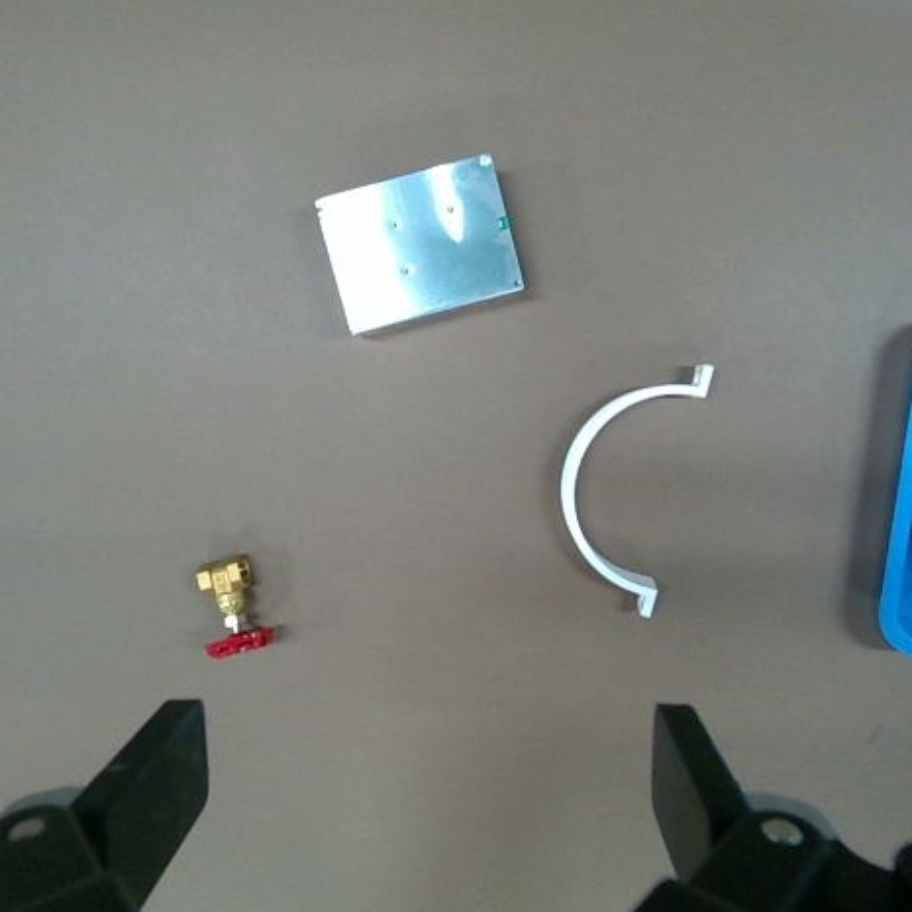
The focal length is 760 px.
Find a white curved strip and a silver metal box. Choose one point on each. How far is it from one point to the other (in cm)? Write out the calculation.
White curved strip: at (630, 581), depth ≈ 58.9 cm
Silver metal box: at (420, 244), depth ≈ 54.3 cm
Difference in the image plane ≈ 29.5 cm
Depth difference = 58.9 - 54.3 = 4.6 cm
Distance = √(difference in the image plane² + depth difference²) = √(29.5² + 4.6²) = 29.9 cm
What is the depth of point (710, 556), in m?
0.61
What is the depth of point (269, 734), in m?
0.62
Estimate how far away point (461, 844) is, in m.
0.64
